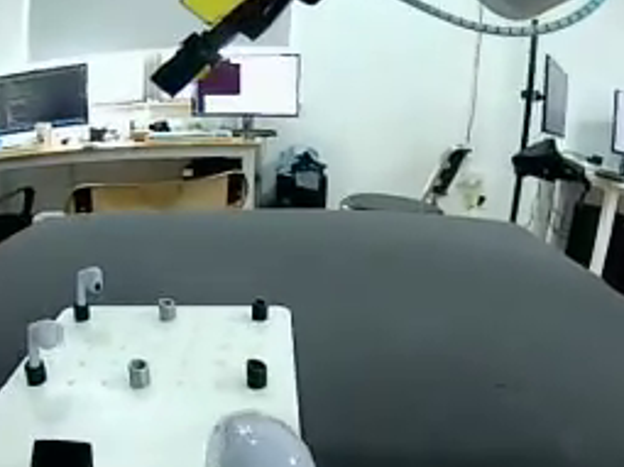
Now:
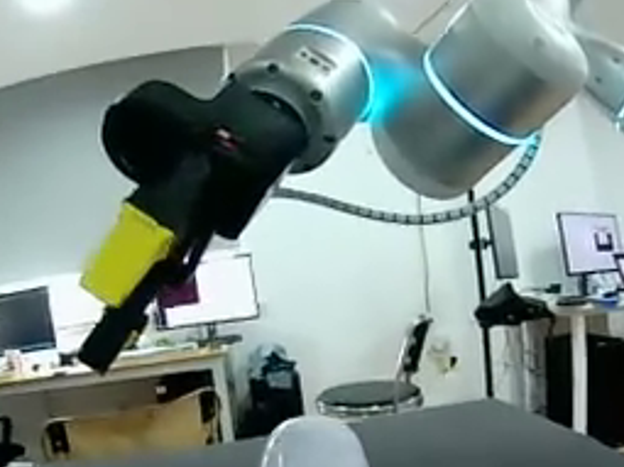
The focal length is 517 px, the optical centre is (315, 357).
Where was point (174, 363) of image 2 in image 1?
[206, 147]
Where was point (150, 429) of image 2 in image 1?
[177, 199]
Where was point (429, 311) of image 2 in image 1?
[468, 143]
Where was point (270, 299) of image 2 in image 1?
[311, 102]
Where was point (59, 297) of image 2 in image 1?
[97, 74]
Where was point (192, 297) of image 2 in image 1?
[233, 88]
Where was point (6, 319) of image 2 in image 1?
[39, 94]
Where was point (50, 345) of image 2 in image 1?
[81, 121]
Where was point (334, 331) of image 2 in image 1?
[369, 144]
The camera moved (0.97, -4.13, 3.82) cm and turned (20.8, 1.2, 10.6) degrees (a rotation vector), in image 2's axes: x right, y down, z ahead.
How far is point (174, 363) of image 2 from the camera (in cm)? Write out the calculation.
Same point in image 1: (206, 147)
Lens distortion: too large to triangulate
Estimated depth ≈ 209.9 cm
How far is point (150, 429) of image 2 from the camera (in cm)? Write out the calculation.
Same point in image 1: (177, 199)
Lens distortion: too large to triangulate
Estimated depth ≈ 128.3 cm
